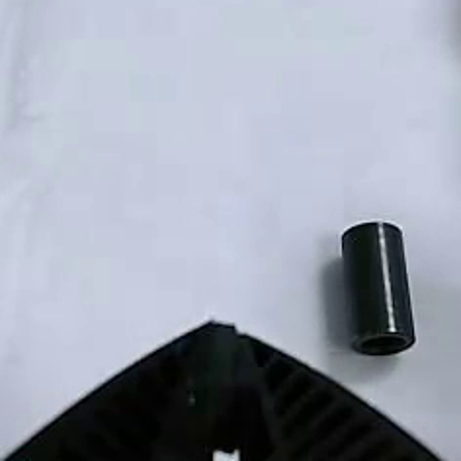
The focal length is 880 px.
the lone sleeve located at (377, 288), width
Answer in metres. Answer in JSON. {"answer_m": 0.017}
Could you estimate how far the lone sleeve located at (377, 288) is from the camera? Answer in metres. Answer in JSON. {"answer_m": 0.247}
